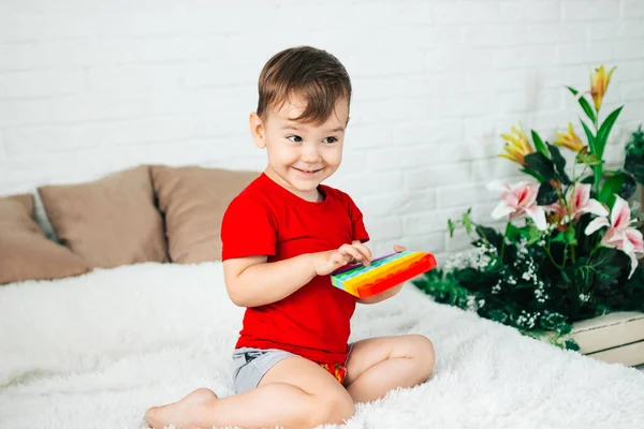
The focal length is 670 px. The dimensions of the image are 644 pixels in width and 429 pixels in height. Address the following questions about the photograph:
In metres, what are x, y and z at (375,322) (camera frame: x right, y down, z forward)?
(0.14, 0.28, 1.71)

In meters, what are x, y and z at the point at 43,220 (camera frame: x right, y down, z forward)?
(-0.80, 0.02, 1.94)

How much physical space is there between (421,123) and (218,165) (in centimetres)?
74

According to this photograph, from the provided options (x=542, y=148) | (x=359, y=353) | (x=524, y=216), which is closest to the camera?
(x=359, y=353)

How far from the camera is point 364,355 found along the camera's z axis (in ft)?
4.36

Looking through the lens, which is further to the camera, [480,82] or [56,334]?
[480,82]

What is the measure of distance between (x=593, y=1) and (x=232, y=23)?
142 cm

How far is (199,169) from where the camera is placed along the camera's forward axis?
78.5 inches

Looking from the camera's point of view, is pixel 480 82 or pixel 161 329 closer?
pixel 161 329

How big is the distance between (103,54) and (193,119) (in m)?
0.32

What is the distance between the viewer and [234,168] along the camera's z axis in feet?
7.02

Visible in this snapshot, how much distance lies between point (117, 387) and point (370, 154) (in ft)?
4.01

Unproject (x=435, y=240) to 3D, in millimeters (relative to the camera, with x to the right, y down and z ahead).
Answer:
(414, 96, 2457)

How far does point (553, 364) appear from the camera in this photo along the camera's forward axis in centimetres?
133

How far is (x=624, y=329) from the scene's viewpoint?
2027 mm

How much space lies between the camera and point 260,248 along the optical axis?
1176mm

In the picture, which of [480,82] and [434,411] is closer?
[434,411]

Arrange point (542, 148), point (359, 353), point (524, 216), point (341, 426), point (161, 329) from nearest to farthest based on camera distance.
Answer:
point (341, 426) → point (359, 353) → point (161, 329) → point (542, 148) → point (524, 216)

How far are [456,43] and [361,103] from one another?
434 mm

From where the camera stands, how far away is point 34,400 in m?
1.33

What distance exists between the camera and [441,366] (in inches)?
54.7

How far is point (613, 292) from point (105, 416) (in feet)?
5.18

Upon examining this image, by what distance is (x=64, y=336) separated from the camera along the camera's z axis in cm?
150
